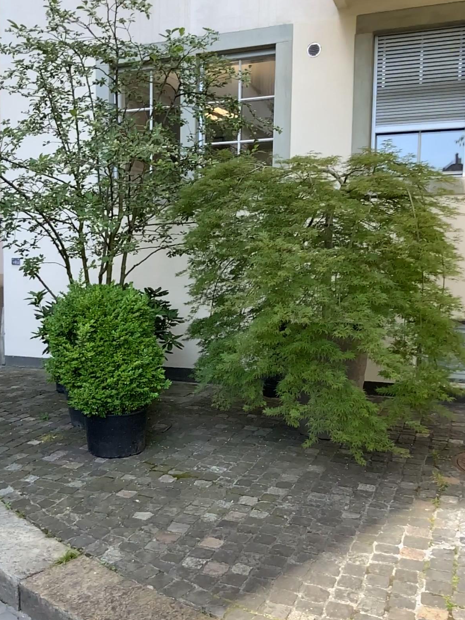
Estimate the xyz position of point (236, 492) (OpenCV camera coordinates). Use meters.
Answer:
(0.02, 0.97, 3.31)

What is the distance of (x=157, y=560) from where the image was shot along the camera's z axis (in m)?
2.58

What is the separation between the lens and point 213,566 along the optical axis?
8.30ft

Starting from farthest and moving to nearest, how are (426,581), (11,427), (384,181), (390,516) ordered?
1. (11,427)
2. (384,181)
3. (390,516)
4. (426,581)

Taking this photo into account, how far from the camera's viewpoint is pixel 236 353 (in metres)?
3.90

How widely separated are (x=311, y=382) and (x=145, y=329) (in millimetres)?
1082

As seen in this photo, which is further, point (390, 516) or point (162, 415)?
point (162, 415)

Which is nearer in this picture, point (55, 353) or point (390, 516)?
point (390, 516)

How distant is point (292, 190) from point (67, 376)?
1.72 metres

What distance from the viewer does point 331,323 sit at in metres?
3.57

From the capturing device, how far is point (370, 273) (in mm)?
3598

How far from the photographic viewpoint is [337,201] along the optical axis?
3.56 meters

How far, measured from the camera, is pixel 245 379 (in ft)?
13.2

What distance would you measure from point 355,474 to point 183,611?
64.2 inches

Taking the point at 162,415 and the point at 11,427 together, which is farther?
the point at 162,415

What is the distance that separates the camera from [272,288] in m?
3.57

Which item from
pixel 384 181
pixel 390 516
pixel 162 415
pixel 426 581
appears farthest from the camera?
pixel 162 415

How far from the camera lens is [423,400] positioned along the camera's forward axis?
3.81 metres

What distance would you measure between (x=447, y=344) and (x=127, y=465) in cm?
203

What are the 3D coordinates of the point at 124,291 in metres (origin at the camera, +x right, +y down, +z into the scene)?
(-0.68, -0.12, 3.98)

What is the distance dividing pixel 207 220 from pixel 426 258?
4.25 ft

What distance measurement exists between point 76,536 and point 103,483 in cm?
64

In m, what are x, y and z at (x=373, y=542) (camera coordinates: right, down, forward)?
(0.61, 1.01, 2.73)
